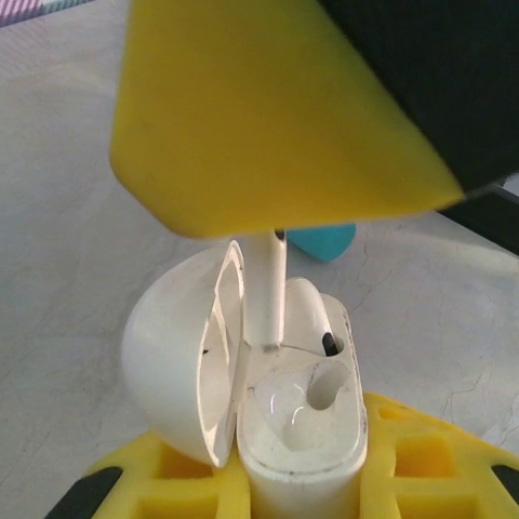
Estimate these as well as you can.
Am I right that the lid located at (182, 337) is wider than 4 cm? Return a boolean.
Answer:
False
